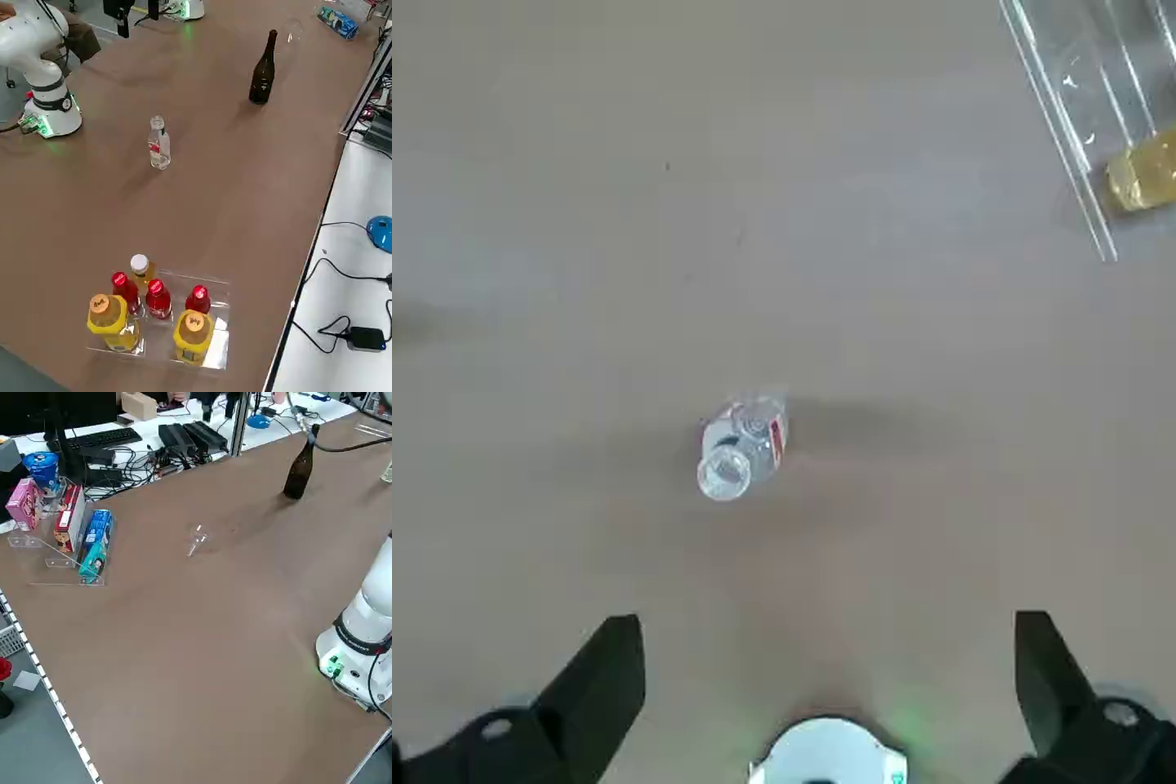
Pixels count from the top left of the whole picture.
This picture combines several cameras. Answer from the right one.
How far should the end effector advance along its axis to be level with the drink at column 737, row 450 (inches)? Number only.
13.8
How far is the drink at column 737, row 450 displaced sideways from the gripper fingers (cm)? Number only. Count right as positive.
-9.9
